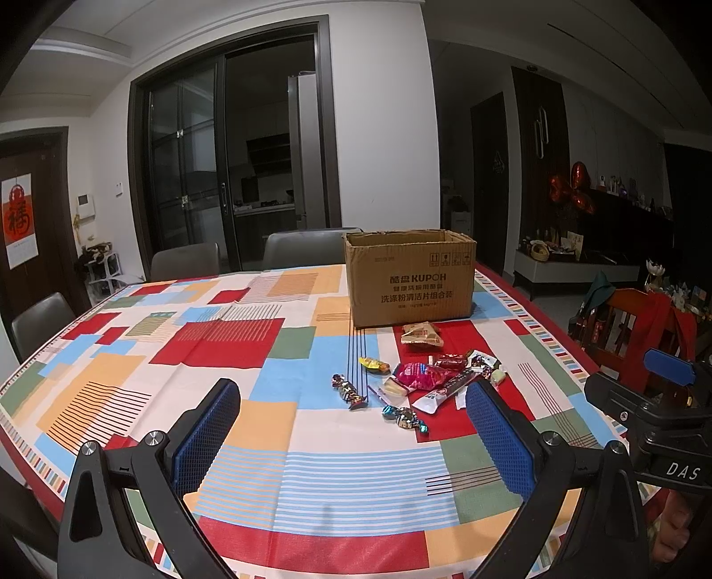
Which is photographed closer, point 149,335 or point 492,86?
point 149,335

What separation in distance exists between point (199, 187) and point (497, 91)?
3.061 meters

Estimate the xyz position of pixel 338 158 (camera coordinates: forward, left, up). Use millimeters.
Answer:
(1408, 82, 825)

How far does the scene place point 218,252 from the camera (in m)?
0.939

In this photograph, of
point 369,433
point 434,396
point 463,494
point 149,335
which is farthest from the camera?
point 149,335

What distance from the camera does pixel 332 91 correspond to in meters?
1.232

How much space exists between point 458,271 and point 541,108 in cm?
268.9

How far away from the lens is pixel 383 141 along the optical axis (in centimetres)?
136.0

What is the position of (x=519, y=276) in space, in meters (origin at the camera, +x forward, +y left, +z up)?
(2.387, -1.675, 0.269)

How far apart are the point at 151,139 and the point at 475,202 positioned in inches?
146.22

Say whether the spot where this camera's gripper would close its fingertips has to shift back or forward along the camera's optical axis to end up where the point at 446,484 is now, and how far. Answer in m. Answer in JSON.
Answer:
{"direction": "forward", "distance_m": 0.082}

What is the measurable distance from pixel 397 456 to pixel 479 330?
0.304 metres

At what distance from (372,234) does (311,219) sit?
1.287 metres

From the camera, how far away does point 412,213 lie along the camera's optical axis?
1540 millimetres

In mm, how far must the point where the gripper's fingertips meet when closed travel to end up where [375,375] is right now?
262

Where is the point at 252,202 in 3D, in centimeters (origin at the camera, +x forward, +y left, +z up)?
(367.4, 147.5, 148.1)

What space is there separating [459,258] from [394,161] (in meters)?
1.205

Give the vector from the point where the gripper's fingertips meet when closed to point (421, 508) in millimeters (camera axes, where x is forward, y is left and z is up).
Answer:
(63, -63, -154)

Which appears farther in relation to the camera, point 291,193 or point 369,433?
point 291,193

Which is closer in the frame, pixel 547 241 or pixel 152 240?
pixel 152 240

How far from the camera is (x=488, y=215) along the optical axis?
295.8 centimetres

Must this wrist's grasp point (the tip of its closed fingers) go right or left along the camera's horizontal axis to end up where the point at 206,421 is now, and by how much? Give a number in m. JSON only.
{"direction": "left", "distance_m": 0.050}

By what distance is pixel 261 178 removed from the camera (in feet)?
11.845

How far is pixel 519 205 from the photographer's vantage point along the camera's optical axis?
221.0 centimetres

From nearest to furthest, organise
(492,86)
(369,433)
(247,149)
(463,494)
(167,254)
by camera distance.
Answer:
(463,494)
(369,433)
(167,254)
(492,86)
(247,149)

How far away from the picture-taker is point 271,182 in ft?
11.913

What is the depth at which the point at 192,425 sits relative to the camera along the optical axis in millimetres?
73
